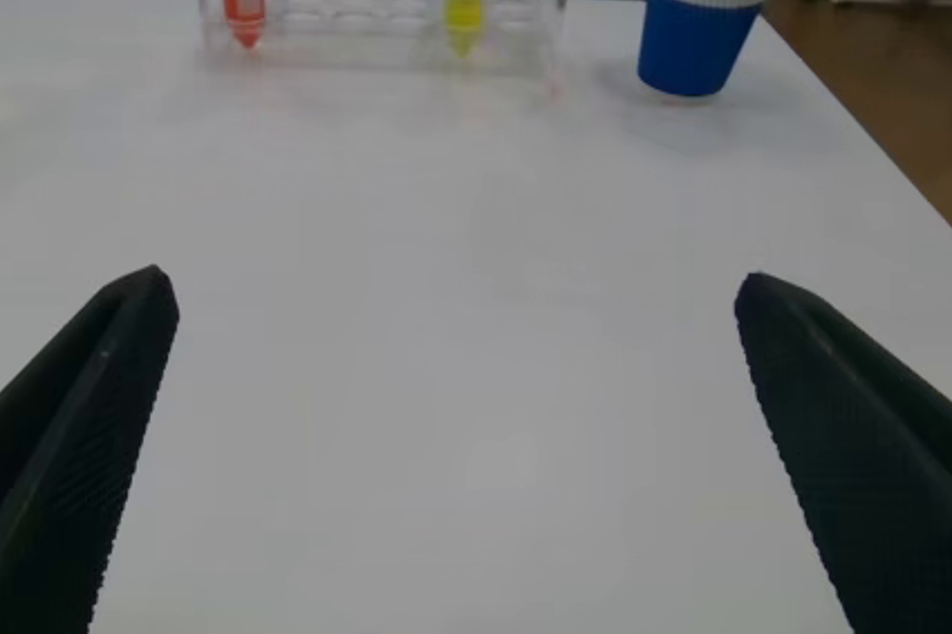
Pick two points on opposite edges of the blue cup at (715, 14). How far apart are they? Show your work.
Actual size ≈ 6.4 cm
Endpoints: (648, 6), (754, 20)
Size in the image = √((754 − 648)² + (20 − 6)²) = 107 px
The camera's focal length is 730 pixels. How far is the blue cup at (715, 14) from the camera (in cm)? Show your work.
Depth = focal length × actual size / size in the image = 730 × 6.4 / 107 = 43.7 cm
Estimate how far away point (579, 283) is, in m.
0.351
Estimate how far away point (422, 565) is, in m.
0.244
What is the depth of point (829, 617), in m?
0.237
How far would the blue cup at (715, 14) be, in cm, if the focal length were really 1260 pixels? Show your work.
Depth = focal length × actual size / size in the image = 1260 × 6.4 / 107 = 75.4 cm
